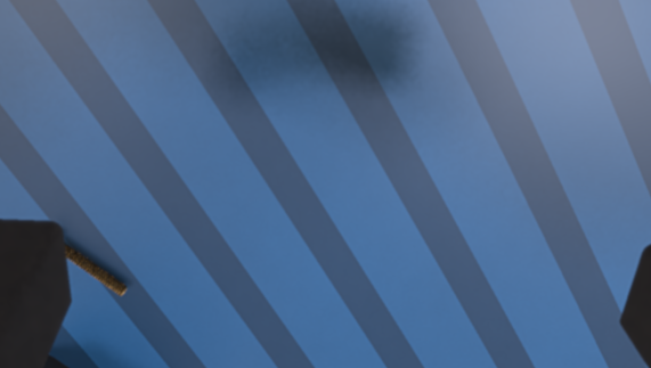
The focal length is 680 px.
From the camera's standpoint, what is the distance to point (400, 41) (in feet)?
0.463

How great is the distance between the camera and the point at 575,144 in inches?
6.03

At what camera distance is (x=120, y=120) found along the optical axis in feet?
0.479

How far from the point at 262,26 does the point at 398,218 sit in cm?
5.4

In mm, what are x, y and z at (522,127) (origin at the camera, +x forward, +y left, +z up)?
(151, -42, 12)

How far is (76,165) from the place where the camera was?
15.0 centimetres

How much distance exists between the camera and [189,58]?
14.1 centimetres

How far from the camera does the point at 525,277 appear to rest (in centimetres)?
16.9

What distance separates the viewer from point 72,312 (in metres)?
0.168

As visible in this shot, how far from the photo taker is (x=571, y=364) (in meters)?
0.181

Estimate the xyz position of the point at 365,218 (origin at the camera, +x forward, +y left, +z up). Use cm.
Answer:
(15.9, -0.9, -0.8)

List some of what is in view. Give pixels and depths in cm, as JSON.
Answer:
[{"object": "bolt", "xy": [95, 270], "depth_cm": 15.9}]

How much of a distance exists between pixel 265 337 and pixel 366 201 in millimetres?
46
